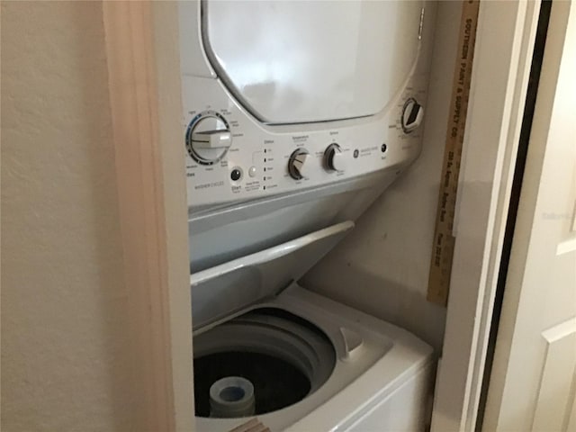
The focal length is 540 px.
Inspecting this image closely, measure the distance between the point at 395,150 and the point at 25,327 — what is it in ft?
3.04

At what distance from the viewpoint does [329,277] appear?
164cm

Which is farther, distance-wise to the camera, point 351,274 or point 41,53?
point 351,274

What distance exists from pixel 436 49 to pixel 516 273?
563 mm

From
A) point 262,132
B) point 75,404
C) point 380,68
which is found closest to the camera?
point 75,404

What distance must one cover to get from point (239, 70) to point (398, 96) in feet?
1.51

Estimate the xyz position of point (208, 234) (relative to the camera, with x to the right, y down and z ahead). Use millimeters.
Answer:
(-152, 35, 1028)

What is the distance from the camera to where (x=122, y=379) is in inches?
22.8

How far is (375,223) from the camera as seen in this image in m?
1.48

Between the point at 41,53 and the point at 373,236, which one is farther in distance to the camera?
the point at 373,236

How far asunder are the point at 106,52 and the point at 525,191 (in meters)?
1.05

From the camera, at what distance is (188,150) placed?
823mm

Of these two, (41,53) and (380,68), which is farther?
(380,68)

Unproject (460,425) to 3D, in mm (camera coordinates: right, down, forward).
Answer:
(436, 529, 1364)

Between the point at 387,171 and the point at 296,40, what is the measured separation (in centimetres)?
45

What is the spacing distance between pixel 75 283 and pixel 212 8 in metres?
0.47

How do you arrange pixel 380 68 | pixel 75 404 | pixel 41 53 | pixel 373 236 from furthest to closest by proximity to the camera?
1. pixel 373 236
2. pixel 380 68
3. pixel 75 404
4. pixel 41 53

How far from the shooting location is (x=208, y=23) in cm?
79

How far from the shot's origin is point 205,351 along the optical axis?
1517 mm

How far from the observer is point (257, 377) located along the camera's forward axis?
1555 millimetres

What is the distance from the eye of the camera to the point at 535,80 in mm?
1251

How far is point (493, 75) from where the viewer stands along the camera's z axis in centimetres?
111

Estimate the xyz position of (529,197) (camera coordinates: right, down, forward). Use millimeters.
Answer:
(558, -43, 1246)
